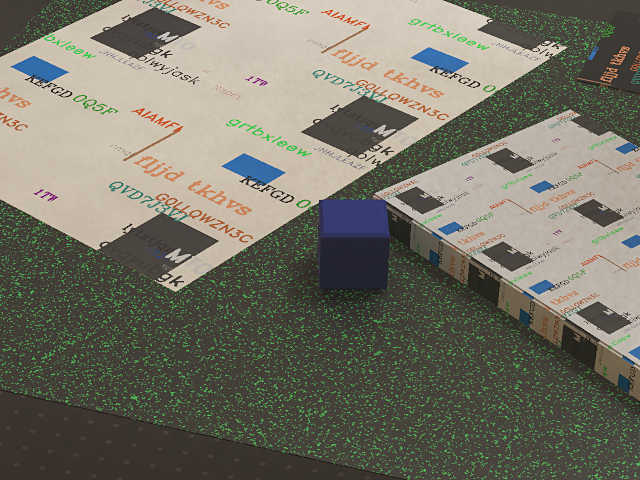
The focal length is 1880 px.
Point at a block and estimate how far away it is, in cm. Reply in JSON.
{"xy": [353, 244], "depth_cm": 78.2}
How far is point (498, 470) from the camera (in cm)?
70.1
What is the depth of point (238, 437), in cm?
71.3
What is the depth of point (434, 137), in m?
0.903
